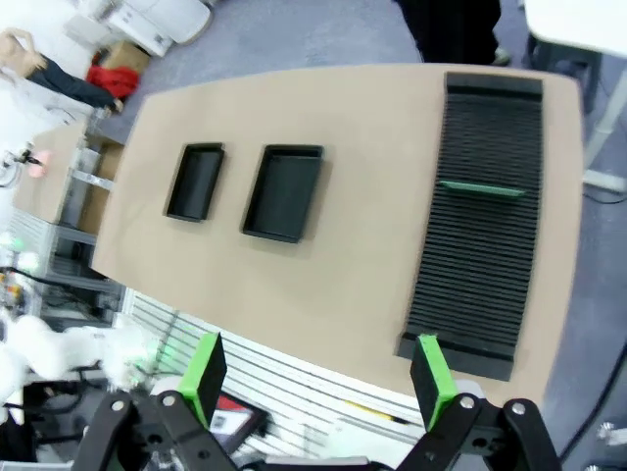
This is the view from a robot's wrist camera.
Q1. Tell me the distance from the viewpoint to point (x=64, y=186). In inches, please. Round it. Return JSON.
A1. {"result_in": 59}

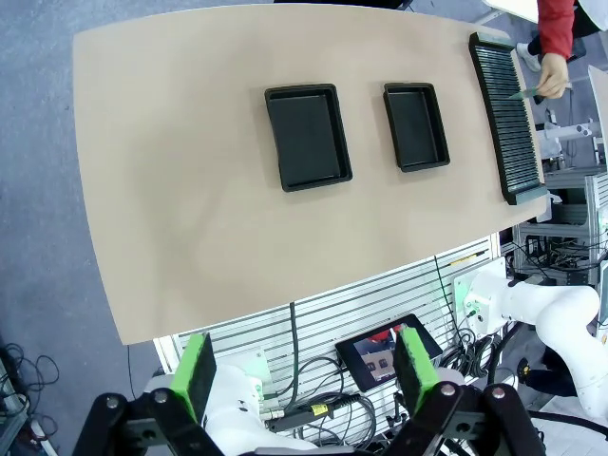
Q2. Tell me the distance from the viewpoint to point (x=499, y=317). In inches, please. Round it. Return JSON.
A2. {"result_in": 35}

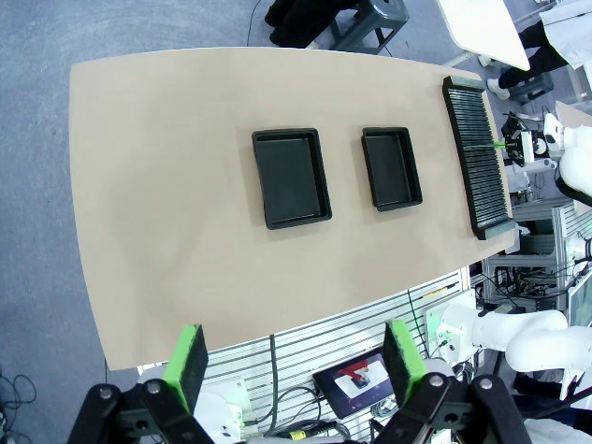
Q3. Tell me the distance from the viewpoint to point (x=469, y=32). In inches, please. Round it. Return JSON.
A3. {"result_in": 39}

